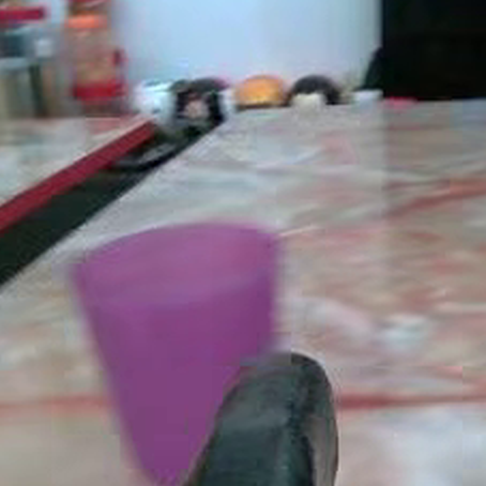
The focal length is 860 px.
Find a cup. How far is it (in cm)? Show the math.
Position in the image: (189, 322)
Edge pixels: (107, 377), (274, 318)
Span in the image = sqrt((274 - 107)^2 + (377 - 318)^2) = 177 px
True span ≈ 6.0 cm
Depth = focal length * true span / span in the image = 860 * 6.0 / 177 = 29.2 cm
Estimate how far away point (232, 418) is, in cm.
8.1
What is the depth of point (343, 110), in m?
1.003
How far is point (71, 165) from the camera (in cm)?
84.4
